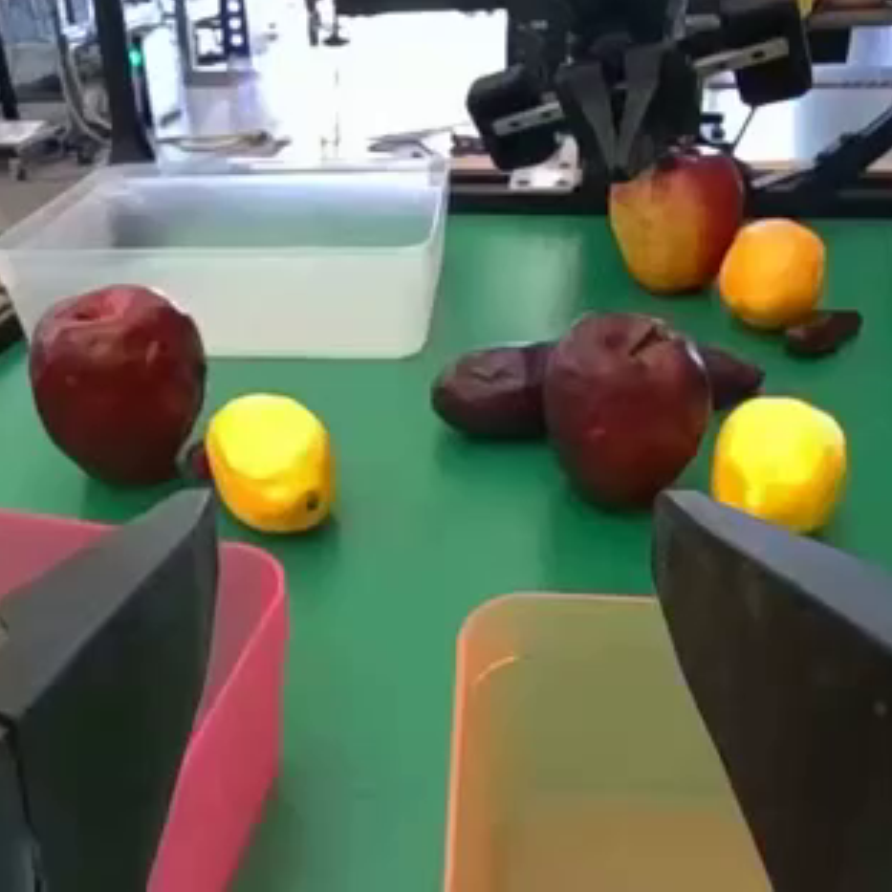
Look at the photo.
[request] What width must the gripper clear to close on the dark red apple near x=113, y=351? Reply in plain English.
[reply] Something like 7.2 cm.
[request] The lemon near x=775, y=466 is how far from the dark red apple near x=113, y=351? Reply in plain English.
[reply] About 26.1 cm, straight-line.
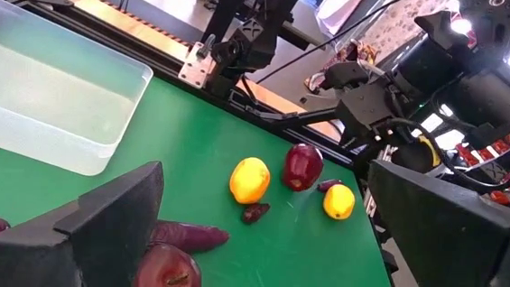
[request] What width must the gripper clear to close on the red fruit near x=304, y=161? Reply in plain English.
[reply] Something like 6.5 cm.
